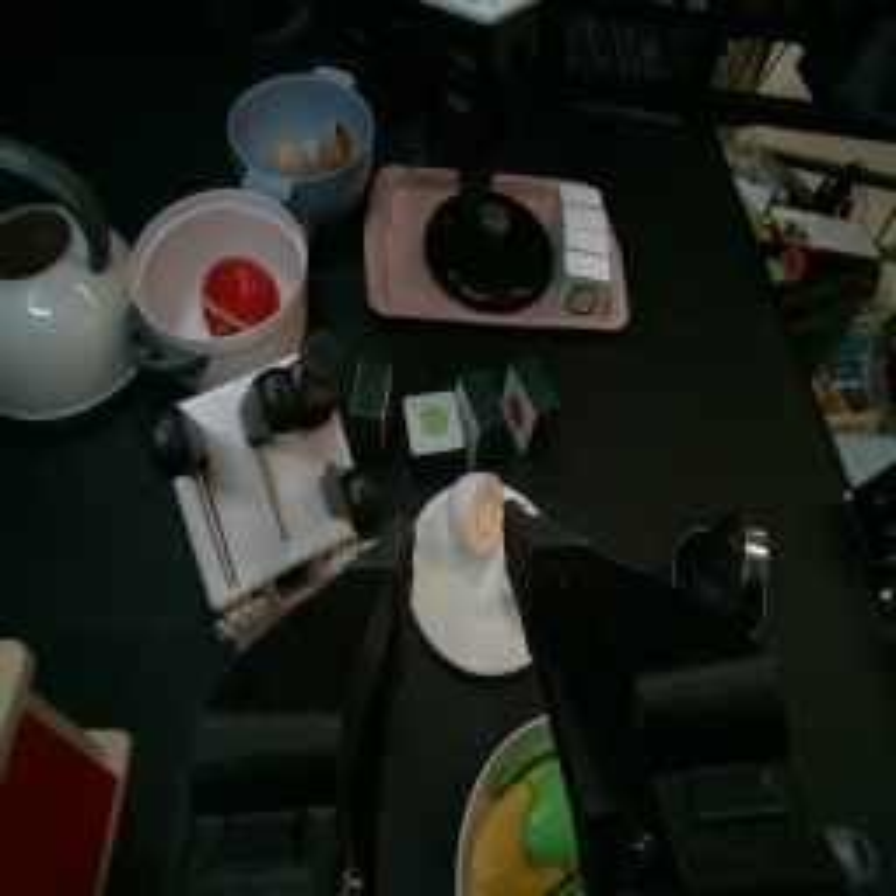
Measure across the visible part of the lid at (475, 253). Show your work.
True size ≈ 11.2 cm
Endpoints: (425, 253), (551, 253)
Size in pixels = 551 - 425 = 126 px
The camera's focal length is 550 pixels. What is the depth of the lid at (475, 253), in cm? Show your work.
Distance from the camera = focal length * true size / size in pixels = 550 * 11.2 / 126 = 48.9 cm
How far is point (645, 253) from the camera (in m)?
0.521
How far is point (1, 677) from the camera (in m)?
0.187
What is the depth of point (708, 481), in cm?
40.9
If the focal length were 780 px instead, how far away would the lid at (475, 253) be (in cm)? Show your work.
Distance from the camera = focal length * true size / size in pixels = 780 * 11.2 / 126 = 69.3 cm
